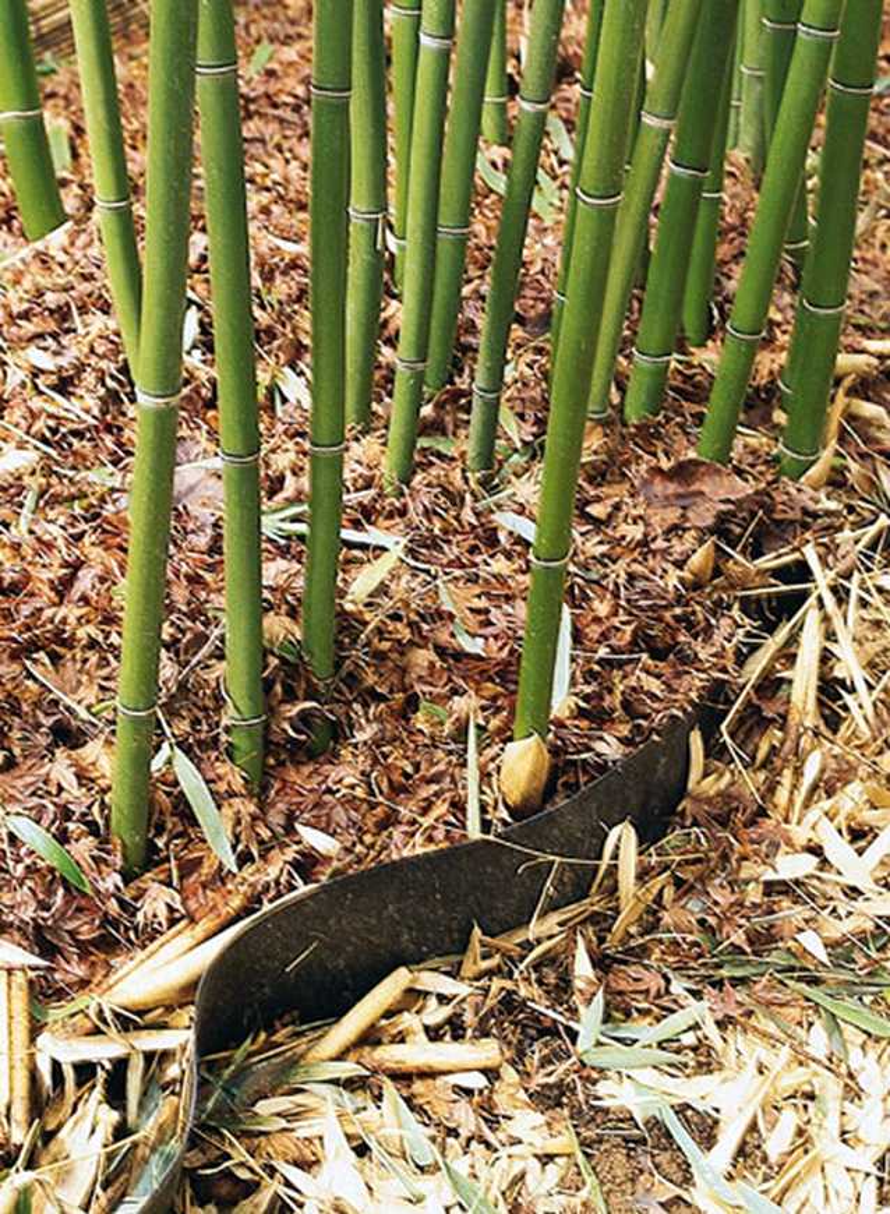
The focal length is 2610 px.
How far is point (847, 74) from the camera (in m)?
2.032
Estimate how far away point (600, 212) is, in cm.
176.0
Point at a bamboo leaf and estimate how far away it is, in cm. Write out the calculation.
Position in the image: (204, 808)
Edges: (175, 747), (233, 871)
Size in the image = sqrt((233 - 175)^2 + (871 - 747)^2) = 137 px
Physical size: about 10.2 cm
Distance from the camera = focal length * physical size / size in the image = 2610 * 10.2 / 137 = 194.3 cm
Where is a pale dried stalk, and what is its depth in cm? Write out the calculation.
Position in the image: (430, 1057)
Edges: (348, 1059), (502, 1055)
Size in the image = sqrt((502 - 348)^2 + (1059 - 1055)^2) = 154 px
Physical size: about 11.5 cm
Distance from the camera = focal length * physical size / size in the image = 2610 * 11.5 / 154 = 194.9 cm
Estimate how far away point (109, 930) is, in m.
1.904
